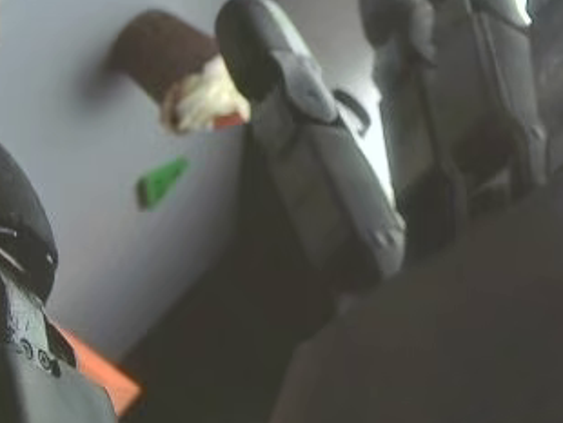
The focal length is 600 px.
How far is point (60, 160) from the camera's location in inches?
14.97

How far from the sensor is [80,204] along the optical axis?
1.415 feet

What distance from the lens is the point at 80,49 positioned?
328 mm

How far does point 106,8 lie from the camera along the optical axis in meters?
0.32

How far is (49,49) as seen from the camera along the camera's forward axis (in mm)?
311

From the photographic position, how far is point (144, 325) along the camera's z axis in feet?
2.33

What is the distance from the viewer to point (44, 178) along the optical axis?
14.90 inches

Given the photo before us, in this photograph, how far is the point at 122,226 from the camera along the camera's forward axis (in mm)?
502
